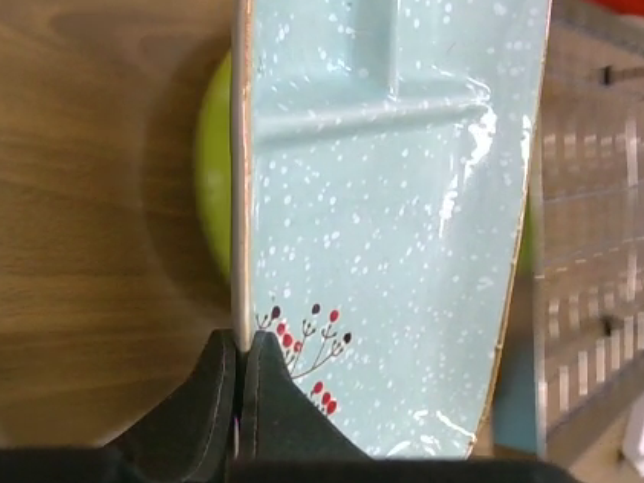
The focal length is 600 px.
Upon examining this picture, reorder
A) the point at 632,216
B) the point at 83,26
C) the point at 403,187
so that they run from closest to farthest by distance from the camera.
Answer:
1. the point at 403,187
2. the point at 83,26
3. the point at 632,216

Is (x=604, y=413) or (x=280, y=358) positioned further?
(x=604, y=413)

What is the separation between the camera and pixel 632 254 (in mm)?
633

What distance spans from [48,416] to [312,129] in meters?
0.140

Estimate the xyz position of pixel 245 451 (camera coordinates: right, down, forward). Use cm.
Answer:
(-1.0, 2.8, 7.7)

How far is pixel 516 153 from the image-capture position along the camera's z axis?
0.210 meters

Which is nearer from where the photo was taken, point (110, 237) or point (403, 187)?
point (403, 187)

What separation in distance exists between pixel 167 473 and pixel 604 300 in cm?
61.9

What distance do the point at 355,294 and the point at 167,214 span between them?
0.317 feet

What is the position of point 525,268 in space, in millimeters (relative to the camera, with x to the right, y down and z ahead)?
(108, 15, 328)

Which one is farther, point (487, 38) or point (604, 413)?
point (604, 413)

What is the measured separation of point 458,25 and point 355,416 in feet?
0.415

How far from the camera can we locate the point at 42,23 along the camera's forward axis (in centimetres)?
20.1

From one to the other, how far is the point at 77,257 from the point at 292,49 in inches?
4.52

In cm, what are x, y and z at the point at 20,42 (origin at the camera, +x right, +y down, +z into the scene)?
(-10.2, -6.8, 19.6)

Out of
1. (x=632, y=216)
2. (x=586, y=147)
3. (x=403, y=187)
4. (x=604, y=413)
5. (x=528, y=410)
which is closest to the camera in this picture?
(x=403, y=187)

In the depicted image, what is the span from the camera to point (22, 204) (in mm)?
197

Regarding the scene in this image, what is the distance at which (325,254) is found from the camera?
0.170 metres

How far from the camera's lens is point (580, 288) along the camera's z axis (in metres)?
0.580

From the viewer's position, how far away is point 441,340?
8.50 inches

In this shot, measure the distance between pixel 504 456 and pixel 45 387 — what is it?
0.856ft

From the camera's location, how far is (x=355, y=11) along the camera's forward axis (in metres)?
0.163

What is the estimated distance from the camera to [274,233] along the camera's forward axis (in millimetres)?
154
